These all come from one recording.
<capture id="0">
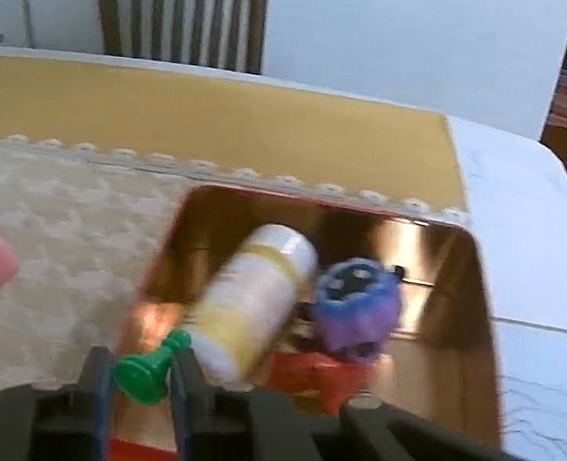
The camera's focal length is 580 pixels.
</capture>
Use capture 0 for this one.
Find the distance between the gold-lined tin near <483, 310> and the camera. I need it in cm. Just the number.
30.6
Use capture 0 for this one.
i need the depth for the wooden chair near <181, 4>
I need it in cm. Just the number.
118.4
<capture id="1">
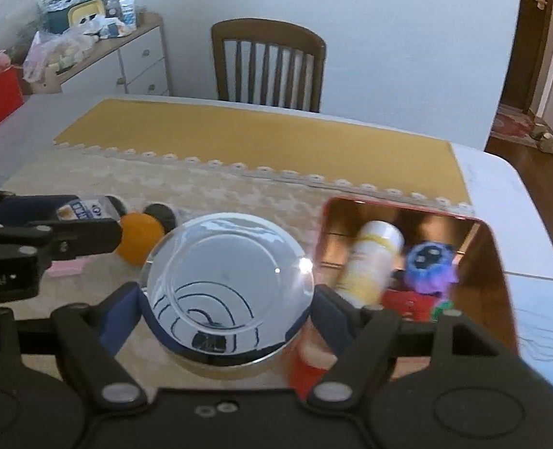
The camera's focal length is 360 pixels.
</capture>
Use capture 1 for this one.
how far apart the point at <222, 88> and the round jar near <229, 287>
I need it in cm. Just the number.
126.6
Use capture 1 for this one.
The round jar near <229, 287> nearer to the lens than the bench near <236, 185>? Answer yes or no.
yes
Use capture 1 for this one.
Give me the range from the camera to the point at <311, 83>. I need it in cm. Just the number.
109.2
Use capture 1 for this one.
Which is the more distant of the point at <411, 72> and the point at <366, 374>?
point at <411, 72>
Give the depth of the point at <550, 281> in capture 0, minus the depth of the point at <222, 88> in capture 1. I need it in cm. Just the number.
-84.5
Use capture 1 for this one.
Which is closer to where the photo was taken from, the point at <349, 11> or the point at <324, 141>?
point at <324, 141>
